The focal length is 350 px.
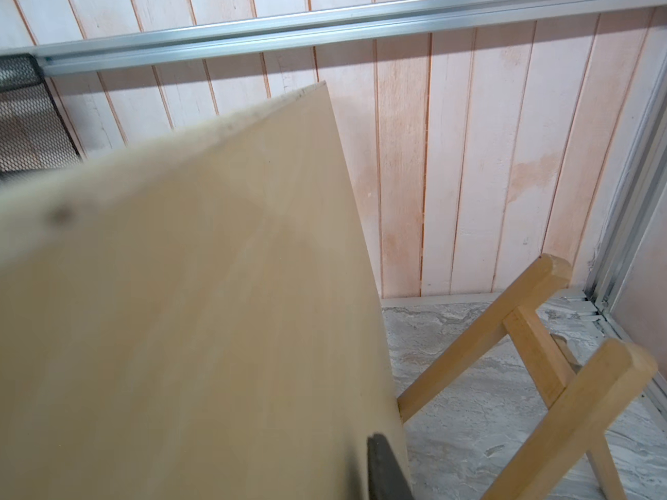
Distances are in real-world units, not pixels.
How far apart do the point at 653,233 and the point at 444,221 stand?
0.274m

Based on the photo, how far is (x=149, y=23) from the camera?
0.427 metres

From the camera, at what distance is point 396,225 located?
1.729 feet

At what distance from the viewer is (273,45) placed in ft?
1.300

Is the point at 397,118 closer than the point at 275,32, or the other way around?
the point at 275,32

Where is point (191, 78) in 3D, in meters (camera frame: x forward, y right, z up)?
(0.452, -0.181, 0.205)

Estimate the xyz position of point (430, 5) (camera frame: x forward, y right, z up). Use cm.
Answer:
(36.3, 10.2, 23.8)

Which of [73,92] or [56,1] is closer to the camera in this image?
[56,1]

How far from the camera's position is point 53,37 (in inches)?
17.38

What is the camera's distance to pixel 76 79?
0.461 metres

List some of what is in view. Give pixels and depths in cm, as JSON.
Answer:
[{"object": "standing easel", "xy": [536, 379], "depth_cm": 21.1}]

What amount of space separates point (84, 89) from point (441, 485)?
0.619 metres

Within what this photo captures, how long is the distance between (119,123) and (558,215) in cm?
63.6

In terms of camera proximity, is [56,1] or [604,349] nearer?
[604,349]

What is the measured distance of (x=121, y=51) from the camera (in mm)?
422

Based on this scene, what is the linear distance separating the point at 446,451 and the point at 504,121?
382mm

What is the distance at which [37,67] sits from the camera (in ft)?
1.337

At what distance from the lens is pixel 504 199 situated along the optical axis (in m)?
0.495
